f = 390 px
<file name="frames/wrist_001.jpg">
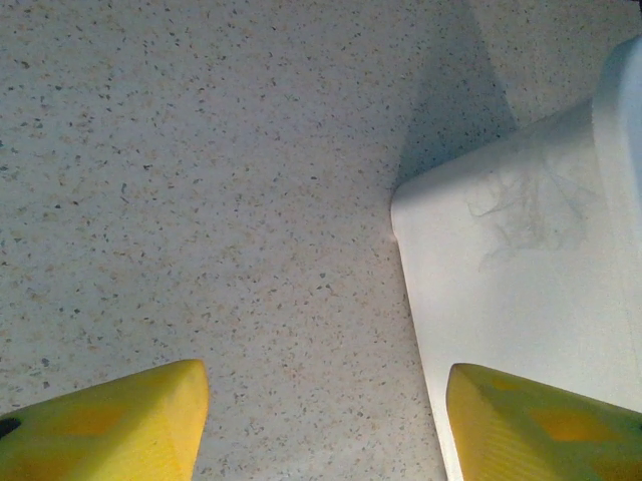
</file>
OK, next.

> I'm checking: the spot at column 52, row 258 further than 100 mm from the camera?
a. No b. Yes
b
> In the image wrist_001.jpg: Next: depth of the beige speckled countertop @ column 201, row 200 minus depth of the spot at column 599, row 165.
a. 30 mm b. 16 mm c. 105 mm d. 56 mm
c
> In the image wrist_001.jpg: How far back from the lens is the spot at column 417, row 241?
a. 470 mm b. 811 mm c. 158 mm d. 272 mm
d
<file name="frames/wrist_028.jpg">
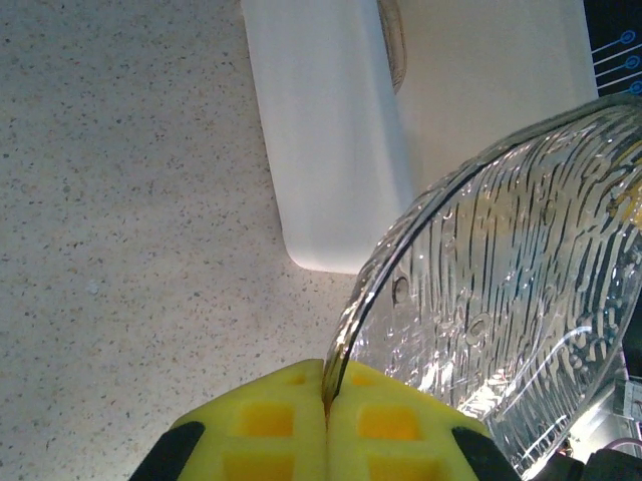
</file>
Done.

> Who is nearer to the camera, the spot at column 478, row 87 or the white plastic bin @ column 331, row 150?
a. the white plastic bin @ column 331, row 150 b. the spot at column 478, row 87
a
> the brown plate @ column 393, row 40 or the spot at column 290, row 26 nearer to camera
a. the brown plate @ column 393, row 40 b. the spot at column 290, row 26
b
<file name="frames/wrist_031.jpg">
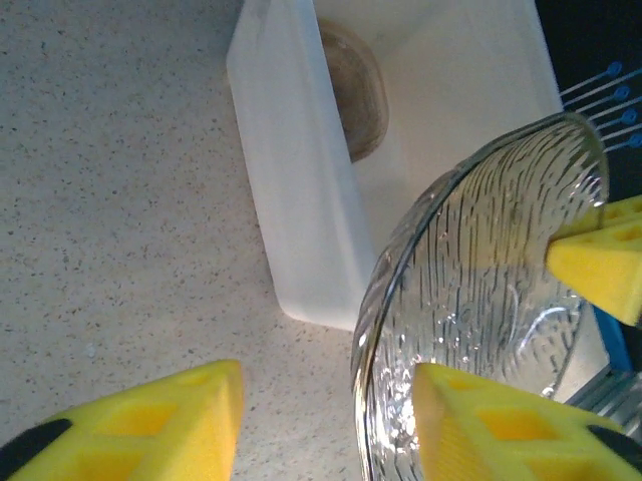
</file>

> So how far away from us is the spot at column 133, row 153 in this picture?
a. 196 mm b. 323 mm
b
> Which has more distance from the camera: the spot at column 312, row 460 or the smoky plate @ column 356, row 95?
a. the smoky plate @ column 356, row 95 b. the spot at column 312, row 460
a
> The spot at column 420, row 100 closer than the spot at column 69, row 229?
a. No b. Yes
a
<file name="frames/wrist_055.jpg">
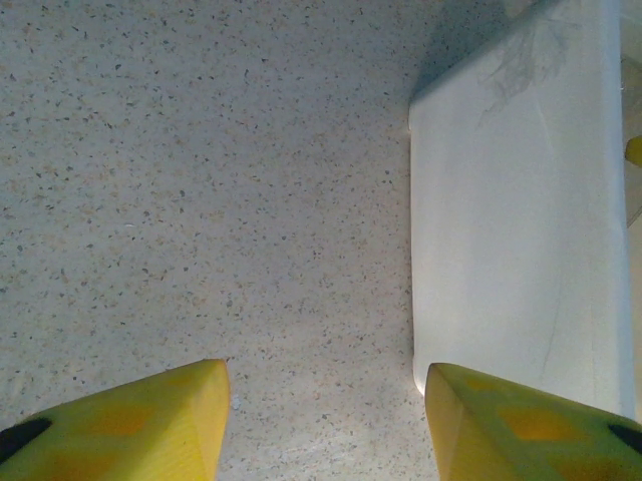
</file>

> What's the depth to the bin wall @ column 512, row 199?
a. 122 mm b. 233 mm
b
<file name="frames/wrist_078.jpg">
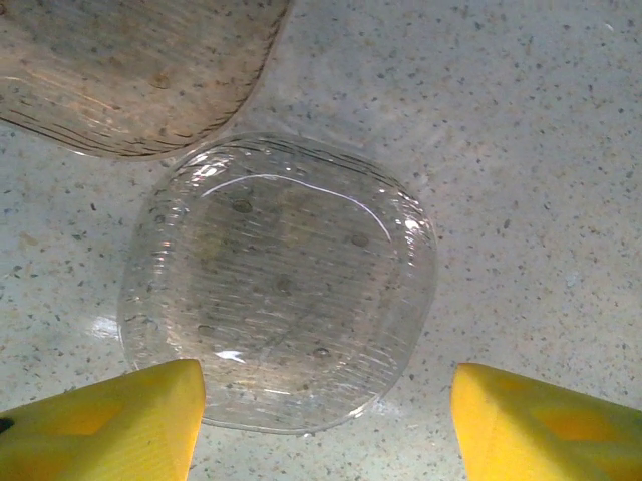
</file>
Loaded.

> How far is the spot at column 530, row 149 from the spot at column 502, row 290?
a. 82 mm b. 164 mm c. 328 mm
a
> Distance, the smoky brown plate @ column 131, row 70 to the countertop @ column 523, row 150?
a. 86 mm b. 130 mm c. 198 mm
c
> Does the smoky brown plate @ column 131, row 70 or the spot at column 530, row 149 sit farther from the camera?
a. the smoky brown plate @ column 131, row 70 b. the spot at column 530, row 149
b
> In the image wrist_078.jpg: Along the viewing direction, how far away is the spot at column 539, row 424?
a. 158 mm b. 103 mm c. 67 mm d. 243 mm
c
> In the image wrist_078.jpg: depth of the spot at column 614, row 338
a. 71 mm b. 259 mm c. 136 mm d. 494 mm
b
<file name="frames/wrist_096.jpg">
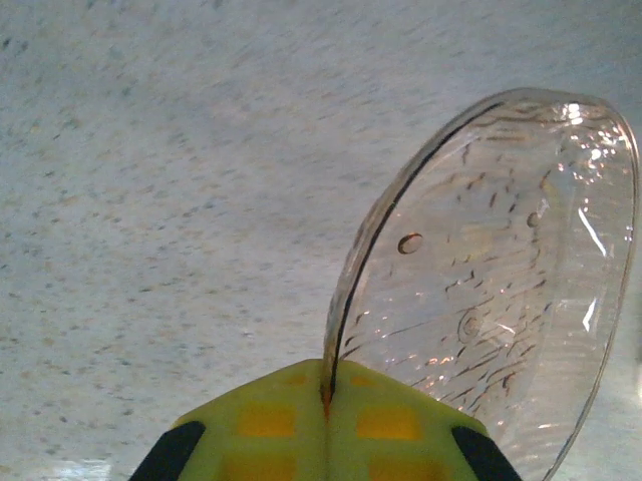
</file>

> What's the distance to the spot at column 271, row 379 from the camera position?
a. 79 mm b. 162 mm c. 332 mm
a
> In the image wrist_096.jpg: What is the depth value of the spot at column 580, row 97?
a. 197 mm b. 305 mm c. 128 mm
b
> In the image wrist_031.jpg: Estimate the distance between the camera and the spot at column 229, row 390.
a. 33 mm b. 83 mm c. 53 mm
b
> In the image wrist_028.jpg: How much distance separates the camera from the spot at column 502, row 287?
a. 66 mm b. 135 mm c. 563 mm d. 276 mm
b
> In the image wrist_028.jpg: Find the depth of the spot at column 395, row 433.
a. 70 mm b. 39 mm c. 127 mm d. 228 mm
a
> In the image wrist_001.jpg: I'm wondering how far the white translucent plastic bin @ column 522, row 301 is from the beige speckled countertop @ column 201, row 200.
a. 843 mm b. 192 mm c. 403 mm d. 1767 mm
b
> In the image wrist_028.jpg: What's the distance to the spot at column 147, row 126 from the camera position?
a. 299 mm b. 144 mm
a
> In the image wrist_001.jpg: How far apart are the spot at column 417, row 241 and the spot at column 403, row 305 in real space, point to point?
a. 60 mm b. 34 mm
a
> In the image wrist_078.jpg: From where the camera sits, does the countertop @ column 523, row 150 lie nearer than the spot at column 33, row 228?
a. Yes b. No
b
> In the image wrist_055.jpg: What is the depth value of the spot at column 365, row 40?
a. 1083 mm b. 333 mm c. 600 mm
b
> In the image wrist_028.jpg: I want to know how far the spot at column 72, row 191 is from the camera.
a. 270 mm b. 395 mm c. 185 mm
a
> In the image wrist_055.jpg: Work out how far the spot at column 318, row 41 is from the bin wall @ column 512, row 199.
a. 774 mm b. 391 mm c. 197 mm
c
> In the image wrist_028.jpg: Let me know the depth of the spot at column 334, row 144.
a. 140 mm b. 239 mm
b
